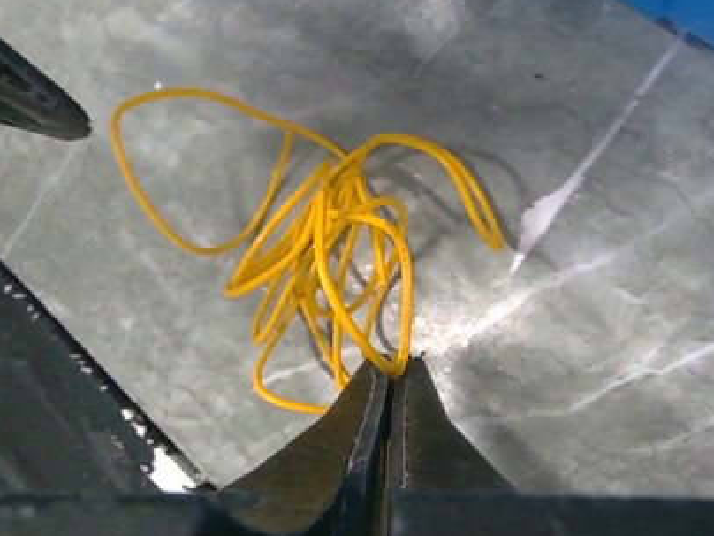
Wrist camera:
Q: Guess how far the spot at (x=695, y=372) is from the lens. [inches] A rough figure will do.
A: It's about 6 inches away.
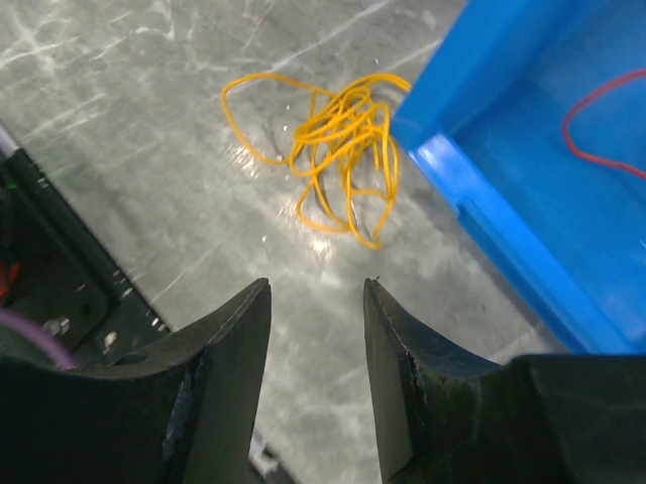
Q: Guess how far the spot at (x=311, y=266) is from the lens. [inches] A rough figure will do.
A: It's about 8 inches away.
